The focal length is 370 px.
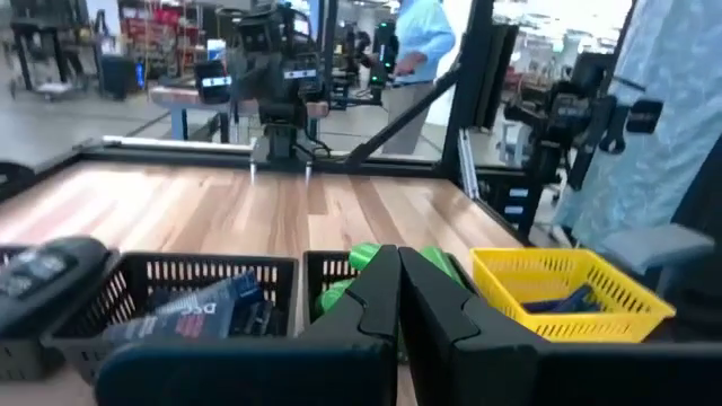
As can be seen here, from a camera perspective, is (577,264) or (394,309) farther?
(577,264)

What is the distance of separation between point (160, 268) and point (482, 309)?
34.0 centimetres

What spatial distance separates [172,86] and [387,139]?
4.724 ft

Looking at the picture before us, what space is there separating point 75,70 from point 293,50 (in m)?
4.788

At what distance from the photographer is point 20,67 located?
12.874 feet

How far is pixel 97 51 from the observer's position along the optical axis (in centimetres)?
392.2

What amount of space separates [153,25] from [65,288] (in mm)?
4492

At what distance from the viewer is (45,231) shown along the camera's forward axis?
0.447 m

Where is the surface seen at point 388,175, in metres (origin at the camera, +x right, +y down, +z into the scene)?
(0.055, -0.070, 0.804)

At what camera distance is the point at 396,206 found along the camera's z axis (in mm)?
651

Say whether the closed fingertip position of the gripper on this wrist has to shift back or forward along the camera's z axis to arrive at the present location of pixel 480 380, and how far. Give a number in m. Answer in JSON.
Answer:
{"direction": "back", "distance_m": 0.060}

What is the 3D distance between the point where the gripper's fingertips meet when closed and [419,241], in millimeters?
432

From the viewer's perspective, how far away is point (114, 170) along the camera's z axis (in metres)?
0.653

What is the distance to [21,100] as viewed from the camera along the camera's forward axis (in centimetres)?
407.5

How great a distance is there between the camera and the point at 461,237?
56.3 centimetres

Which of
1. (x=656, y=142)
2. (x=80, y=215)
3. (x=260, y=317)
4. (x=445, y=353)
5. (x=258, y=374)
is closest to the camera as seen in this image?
(x=258, y=374)

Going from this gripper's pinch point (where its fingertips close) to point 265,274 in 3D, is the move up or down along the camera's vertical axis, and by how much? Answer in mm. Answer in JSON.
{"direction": "down", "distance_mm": 45}

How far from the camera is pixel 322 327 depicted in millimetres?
62

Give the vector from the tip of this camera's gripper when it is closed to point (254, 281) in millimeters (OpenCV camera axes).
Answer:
(-103, 44, 203)

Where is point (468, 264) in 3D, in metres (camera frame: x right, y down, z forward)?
(0.141, 0.077, 0.491)

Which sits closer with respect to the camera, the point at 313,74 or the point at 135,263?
the point at 135,263

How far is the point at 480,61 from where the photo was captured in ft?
2.393

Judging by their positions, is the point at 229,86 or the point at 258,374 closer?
the point at 258,374

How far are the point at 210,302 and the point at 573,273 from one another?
0.397 meters

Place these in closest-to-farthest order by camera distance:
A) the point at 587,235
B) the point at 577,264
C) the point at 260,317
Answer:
the point at 260,317 → the point at 577,264 → the point at 587,235

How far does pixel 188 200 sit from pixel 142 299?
274 millimetres

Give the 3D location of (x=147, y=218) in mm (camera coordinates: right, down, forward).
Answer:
(-302, 16, 507)
